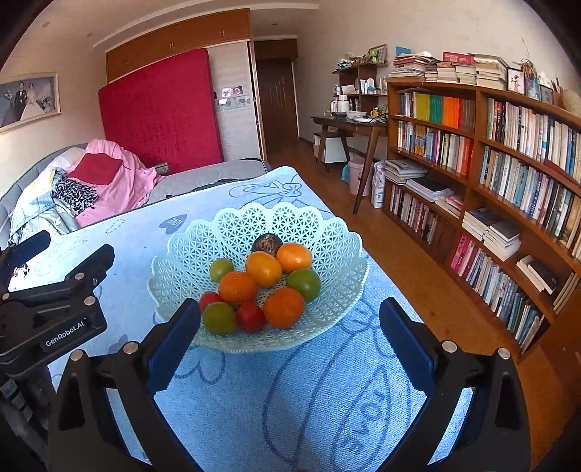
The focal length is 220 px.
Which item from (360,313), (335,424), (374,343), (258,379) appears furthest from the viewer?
(360,313)

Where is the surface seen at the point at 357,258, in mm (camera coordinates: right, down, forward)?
(67, 20, 209)

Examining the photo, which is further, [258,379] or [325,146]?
[325,146]

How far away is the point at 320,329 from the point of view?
0.135 metres

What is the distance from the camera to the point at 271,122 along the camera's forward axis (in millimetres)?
4793

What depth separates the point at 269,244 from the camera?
0.874ft

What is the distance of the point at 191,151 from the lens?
265.8 cm

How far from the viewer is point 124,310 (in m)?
0.228

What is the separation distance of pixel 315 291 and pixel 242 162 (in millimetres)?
2093

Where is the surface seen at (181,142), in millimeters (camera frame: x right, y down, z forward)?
(-1434, -1282, 2561)

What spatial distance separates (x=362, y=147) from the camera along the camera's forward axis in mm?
2345

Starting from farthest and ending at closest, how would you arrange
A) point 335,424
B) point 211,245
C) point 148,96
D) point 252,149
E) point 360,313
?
point 252,149 → point 148,96 → point 211,245 → point 360,313 → point 335,424

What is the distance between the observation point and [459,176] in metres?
0.931

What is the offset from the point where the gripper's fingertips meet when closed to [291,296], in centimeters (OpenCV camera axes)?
(0.2, 1.3, 5.9)

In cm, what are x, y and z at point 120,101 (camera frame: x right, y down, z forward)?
(-238.4, -194.8, 205.3)

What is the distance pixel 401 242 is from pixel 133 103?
3576 millimetres

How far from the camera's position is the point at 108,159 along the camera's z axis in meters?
1.380

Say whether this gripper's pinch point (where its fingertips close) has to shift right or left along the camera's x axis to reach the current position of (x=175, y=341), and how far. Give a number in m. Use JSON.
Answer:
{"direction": "left", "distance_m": 0.047}

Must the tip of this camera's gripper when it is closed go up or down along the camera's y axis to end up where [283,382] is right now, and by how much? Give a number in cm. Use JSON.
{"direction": "down", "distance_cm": 7.9}

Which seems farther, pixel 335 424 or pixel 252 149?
pixel 252 149

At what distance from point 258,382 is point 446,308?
3.879 feet

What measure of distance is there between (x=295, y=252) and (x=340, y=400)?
0.158 metres

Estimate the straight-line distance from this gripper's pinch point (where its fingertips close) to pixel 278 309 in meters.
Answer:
0.057

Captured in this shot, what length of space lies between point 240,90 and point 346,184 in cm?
210.1

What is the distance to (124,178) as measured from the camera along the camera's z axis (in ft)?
4.706

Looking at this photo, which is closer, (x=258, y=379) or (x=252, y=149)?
(x=258, y=379)

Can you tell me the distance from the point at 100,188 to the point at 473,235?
2335 mm
